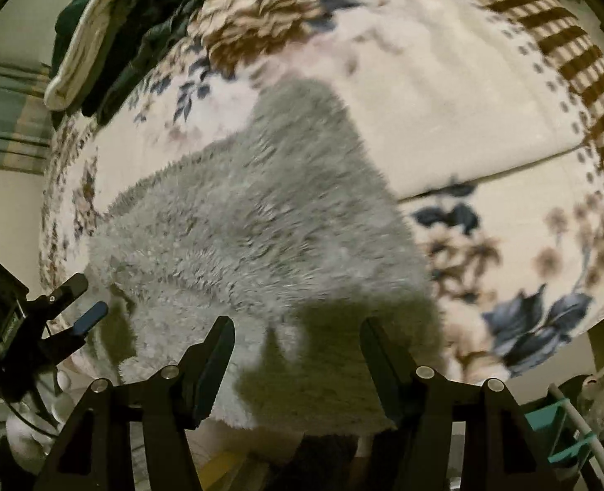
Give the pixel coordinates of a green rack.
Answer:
[564,435]

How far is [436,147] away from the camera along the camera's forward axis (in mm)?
191

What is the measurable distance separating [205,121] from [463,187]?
0.996ft

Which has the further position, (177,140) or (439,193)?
(177,140)

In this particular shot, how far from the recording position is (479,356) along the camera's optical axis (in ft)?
0.615

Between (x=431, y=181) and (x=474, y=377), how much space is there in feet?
0.631

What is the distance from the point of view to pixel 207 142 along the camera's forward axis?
28.3 cm

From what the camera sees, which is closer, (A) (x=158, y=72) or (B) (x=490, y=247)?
(B) (x=490, y=247)

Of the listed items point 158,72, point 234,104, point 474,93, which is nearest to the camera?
point 474,93

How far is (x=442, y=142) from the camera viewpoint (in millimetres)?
189

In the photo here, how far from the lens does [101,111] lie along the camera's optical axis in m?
0.463

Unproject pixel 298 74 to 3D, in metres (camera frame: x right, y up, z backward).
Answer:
(-0.003, 0.185, -0.234)

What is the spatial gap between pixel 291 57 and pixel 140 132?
0.312 m

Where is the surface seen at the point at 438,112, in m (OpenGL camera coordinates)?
(0.123, 0.122, -0.187)

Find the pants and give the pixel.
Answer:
[257,231]

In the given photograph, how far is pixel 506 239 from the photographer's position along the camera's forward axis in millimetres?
179

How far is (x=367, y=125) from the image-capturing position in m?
0.211

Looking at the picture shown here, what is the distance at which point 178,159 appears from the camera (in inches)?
12.12

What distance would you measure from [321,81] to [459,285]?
0.237m
